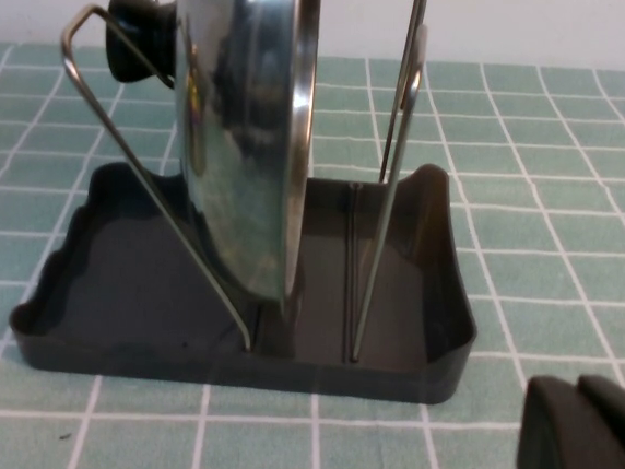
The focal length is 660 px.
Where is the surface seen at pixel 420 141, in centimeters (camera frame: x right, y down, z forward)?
(9.6, -8.3, 59.5)

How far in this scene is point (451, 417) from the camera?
1.233 feet

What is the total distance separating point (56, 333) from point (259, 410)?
13.6 cm

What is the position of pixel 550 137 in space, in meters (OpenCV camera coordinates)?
(0.220, -0.090, 0.622)

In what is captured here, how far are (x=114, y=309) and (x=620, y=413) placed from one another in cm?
36.7

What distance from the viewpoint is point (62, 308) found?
417 mm

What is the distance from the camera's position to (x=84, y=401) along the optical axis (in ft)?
1.208

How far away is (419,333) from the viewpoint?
16.46 inches

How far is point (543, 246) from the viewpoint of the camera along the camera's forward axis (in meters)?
0.501

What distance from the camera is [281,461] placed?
346mm

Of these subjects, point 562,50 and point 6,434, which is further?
point 562,50

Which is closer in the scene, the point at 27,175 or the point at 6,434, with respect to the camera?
the point at 6,434

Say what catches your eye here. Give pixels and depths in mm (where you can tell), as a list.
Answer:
- rack (103, 336): 407 mm
- pot lid (247, 133)

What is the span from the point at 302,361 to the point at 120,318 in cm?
13.0

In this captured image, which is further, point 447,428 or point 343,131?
point 343,131

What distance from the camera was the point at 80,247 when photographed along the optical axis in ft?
1.502

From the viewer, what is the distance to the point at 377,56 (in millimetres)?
712

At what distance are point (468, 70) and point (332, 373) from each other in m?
0.443
